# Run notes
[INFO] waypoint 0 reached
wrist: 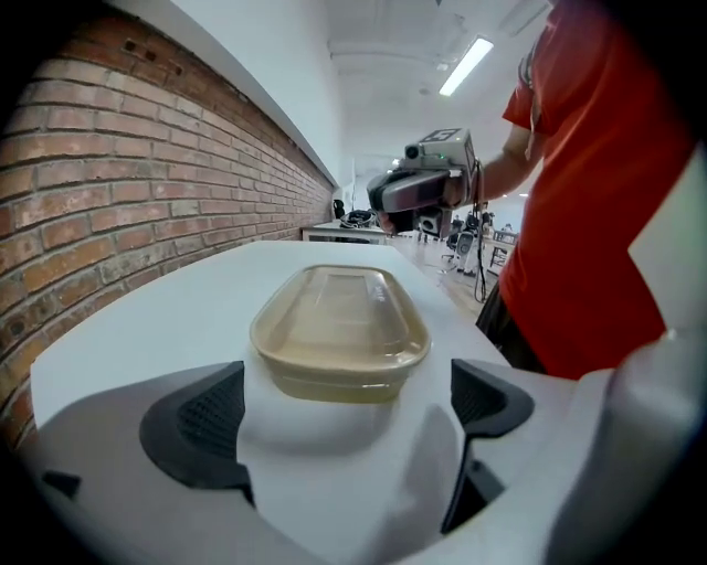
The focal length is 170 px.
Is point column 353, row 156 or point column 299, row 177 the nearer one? point column 299, row 177
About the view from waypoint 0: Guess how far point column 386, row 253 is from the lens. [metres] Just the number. 0.56
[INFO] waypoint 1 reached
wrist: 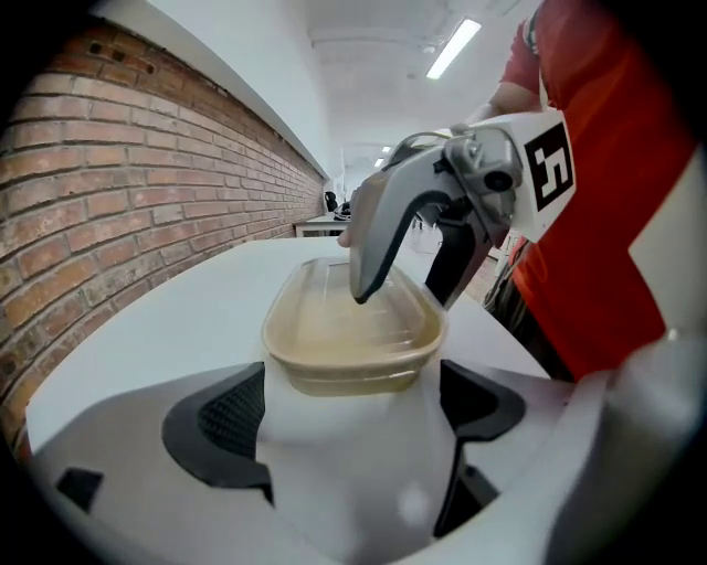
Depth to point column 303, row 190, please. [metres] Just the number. 1.71
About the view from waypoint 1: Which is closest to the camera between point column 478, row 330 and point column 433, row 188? point column 433, row 188
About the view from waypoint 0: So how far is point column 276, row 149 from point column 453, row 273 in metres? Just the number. 3.32
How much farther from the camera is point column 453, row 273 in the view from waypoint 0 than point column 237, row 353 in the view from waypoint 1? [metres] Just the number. 2.87
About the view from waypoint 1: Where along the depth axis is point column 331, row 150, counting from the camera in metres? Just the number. 2.52
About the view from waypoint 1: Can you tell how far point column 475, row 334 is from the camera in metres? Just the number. 0.15
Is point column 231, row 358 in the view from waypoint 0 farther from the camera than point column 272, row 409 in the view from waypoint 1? Yes.
